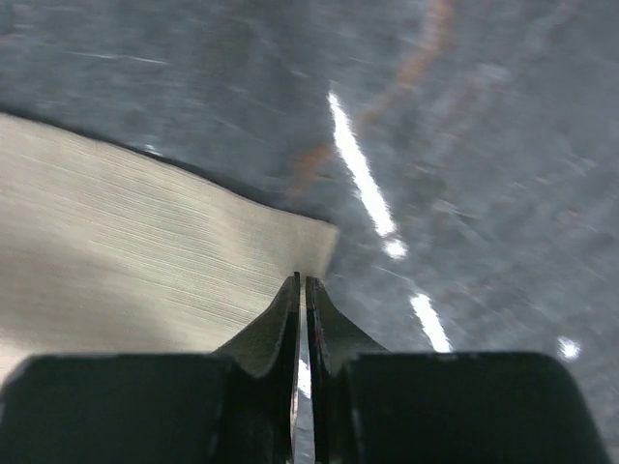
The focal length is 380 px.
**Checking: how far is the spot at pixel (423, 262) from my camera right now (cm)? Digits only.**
16

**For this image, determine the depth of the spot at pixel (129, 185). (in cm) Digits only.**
13

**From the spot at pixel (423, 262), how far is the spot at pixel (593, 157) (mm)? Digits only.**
75

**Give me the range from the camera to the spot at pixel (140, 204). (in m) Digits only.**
0.14

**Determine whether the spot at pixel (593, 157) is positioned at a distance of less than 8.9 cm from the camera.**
Nope

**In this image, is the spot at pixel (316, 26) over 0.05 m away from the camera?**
Yep

